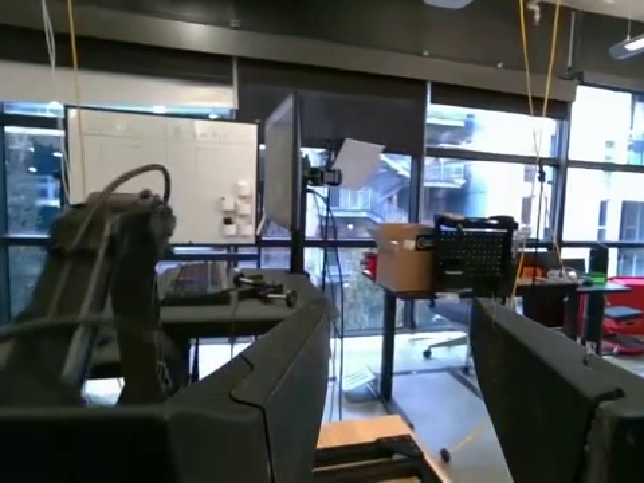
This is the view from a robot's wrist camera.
distance from camera to the spot at pixel 46,207 ... 10.6 feet
lens-to-spot at pixel 356,357 distance ... 11.0 feet
range to the spot at pixel 468,369 ... 10.6 feet
